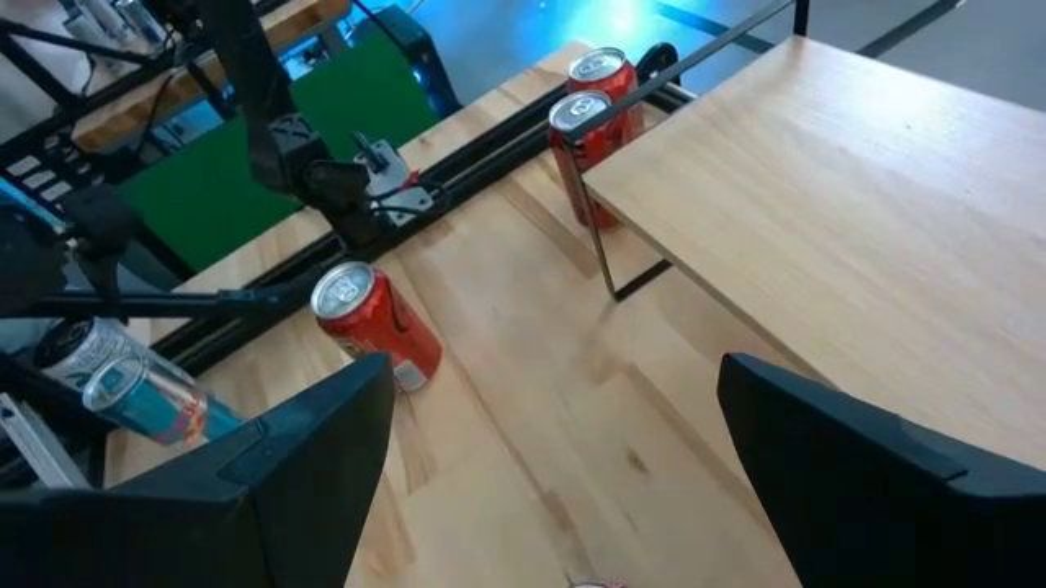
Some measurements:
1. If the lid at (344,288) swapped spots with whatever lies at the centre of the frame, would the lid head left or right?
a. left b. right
b
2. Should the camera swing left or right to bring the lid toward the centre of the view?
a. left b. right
a
